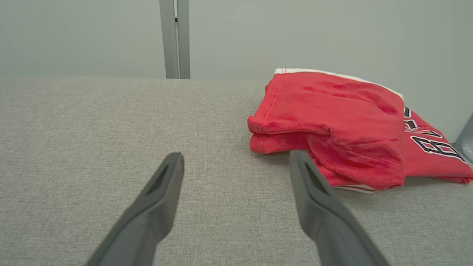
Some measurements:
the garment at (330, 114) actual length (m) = 0.253
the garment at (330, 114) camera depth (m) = 0.250
